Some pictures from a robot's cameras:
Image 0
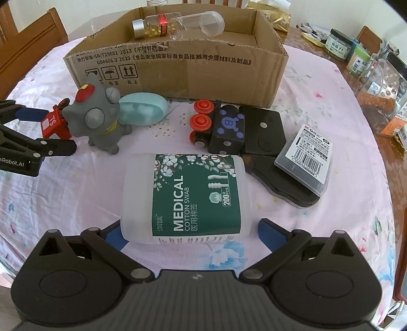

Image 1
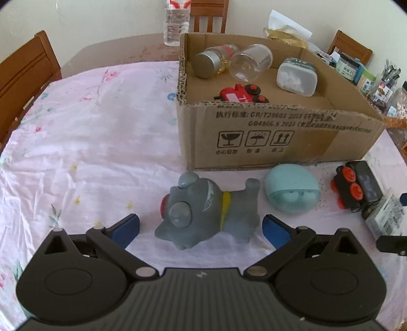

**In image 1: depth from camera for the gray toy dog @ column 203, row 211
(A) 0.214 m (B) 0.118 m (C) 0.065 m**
(B) 0.118 m

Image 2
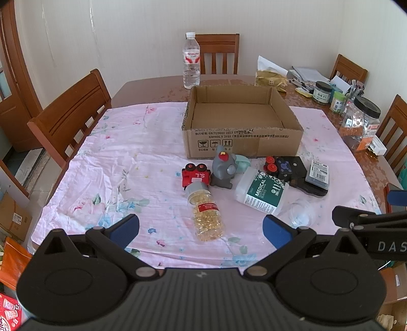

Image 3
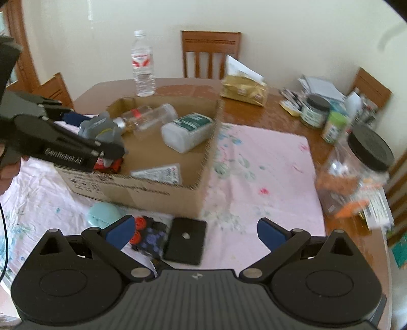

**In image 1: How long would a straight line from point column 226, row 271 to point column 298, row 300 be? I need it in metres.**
0.028 m.

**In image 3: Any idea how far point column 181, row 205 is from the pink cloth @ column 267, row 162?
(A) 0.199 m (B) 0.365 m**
(A) 0.199 m

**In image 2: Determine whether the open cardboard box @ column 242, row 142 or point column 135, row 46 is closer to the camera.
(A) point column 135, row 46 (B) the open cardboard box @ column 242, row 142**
(B) the open cardboard box @ column 242, row 142

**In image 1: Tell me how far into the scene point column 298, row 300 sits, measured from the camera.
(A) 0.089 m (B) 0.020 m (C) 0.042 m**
(C) 0.042 m

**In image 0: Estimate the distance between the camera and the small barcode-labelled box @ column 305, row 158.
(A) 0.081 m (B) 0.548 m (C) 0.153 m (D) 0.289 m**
(C) 0.153 m

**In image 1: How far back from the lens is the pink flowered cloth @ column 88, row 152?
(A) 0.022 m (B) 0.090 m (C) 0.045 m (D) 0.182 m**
(D) 0.182 m

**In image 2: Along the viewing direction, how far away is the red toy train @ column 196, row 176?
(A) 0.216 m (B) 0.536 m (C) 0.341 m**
(C) 0.341 m

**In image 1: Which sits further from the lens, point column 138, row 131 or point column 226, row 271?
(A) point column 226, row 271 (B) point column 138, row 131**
(B) point column 138, row 131

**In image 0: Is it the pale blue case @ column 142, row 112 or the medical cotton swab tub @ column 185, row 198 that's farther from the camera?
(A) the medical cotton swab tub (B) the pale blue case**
(B) the pale blue case

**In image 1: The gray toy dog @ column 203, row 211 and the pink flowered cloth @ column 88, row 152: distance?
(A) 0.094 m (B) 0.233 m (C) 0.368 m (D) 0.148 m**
(D) 0.148 m

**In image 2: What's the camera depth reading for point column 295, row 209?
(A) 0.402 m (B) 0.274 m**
(B) 0.274 m

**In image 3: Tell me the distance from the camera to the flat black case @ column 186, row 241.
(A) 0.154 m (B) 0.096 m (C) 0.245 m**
(C) 0.245 m

